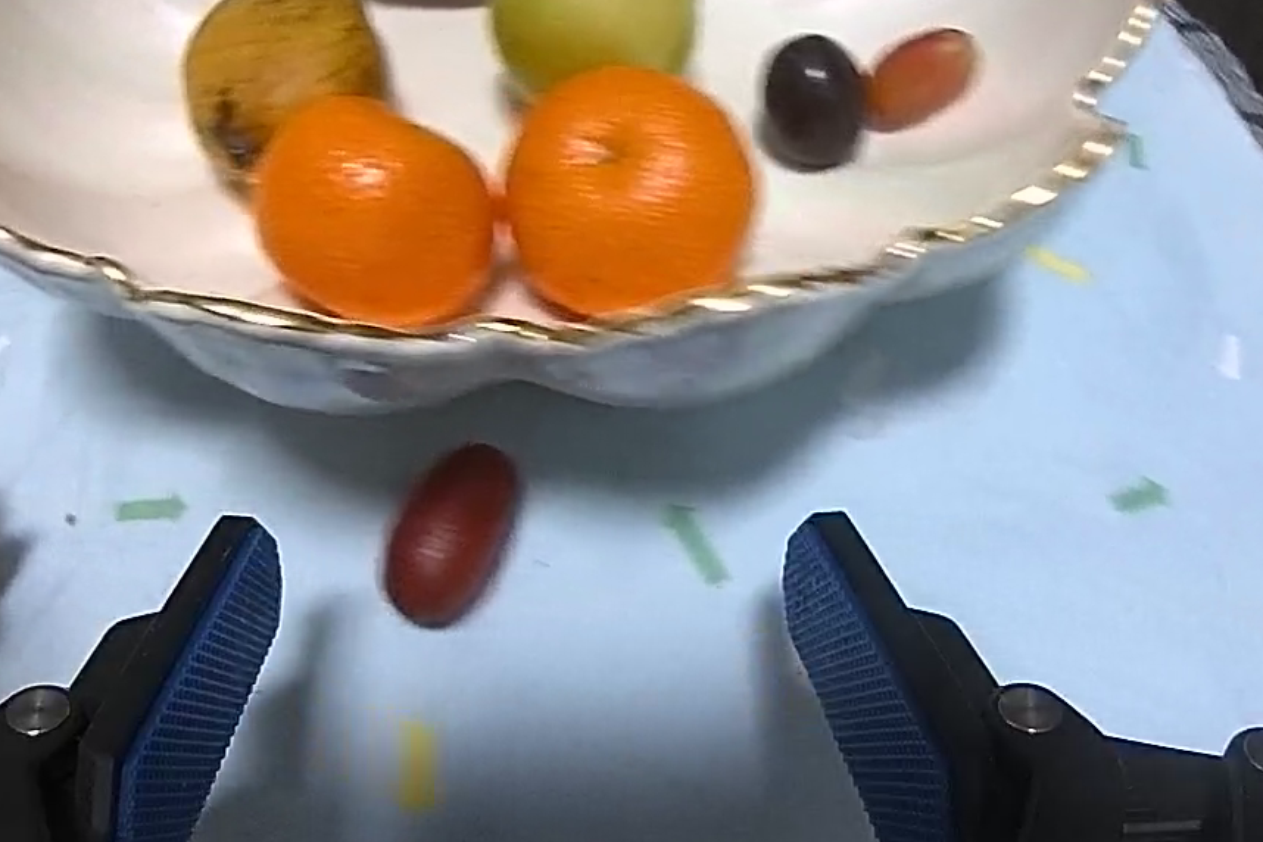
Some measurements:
**Question:** The dark grape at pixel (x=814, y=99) is where the red oblong fruit at pixel (x=446, y=538) has to end up. Which way does it move, left or right?
(a) left
(b) right
**Answer:** b

**Question:** Is the red oblong fruit at pixel (x=446, y=538) wider than 40 millimeters in width?
(a) Yes
(b) No
**Answer:** b

**Question:** is the dark grape down or up from the red oblong fruit at pixel (x=446, y=538) in the frame
(a) up
(b) down
**Answer:** a

